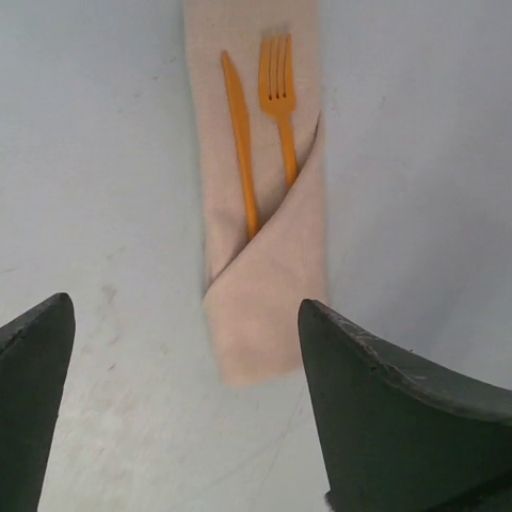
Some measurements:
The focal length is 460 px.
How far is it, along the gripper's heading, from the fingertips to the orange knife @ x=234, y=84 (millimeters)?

About 174 millimeters.

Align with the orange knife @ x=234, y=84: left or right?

Right.

